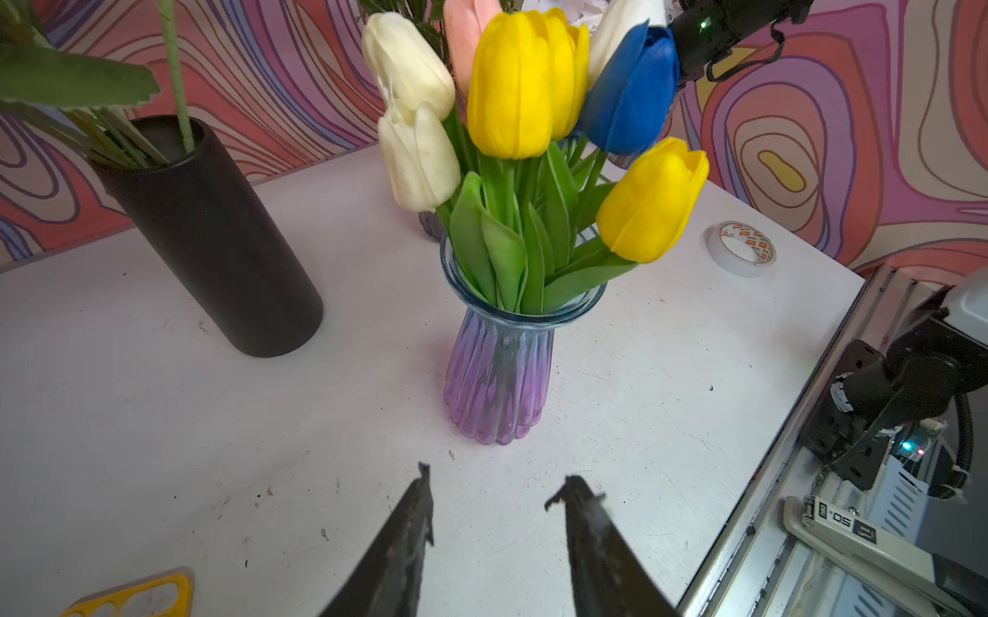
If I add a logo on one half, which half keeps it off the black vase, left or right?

right

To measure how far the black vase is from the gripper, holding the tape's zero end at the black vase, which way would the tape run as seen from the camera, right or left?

right

